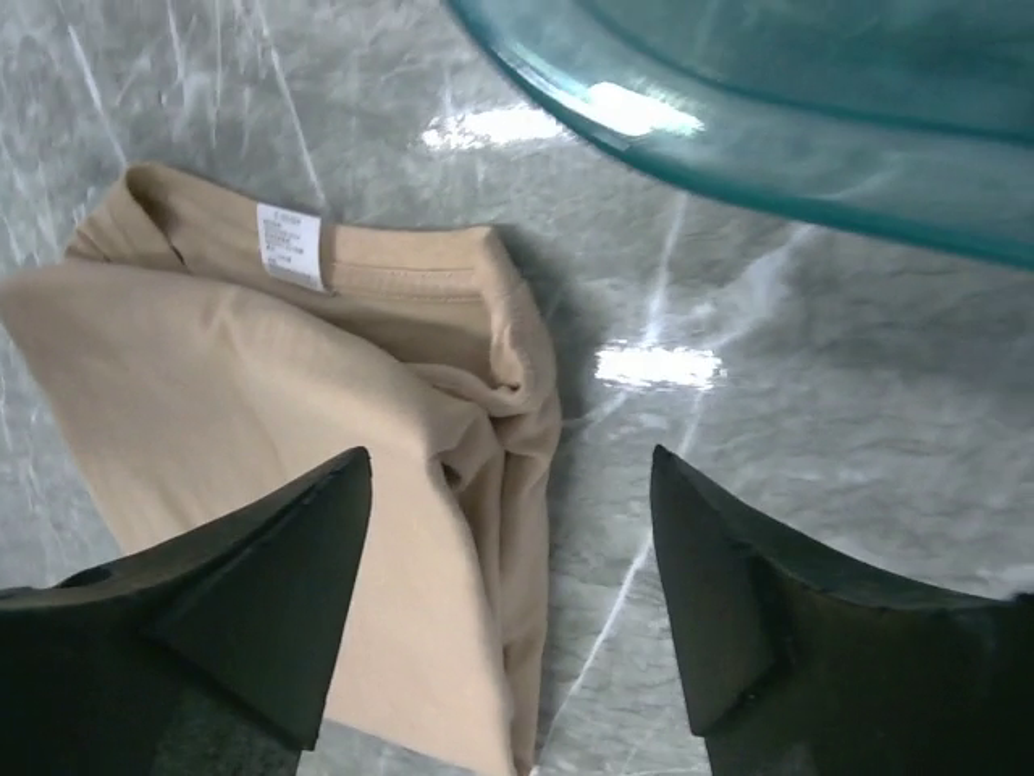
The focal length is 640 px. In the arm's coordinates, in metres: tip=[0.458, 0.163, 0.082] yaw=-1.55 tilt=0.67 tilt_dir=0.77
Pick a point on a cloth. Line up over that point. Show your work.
Cloth: at (483, 437)
Where the gripper would land: (612, 372)
Gap right in the image ~ -0.026 m
Gap up in the image ~ -0.013 m
Image right, in the arm's axes = (cos(yaw), sin(yaw)) = (cos(-1.55), sin(-1.55)) = (0.021, -1.000)
Image up, in the arm's axes = (-sin(yaw), cos(yaw)) = (1.000, 0.021)
Move = gap right * image right + gap up * image up = -0.026 * (0.021, -1.000) + (-0.013) * (1.000, 0.021) = (-0.014, 0.026) m
New position = tip + move = (0.458, 0.163) + (-0.014, 0.026) = (0.444, 0.189) m
Distance to move = sqrt((-0.014)**2 + 0.026**2) = 0.030 m
Lined up to begin with (within 0.02 m)? 0.030 >= 0.02, so no
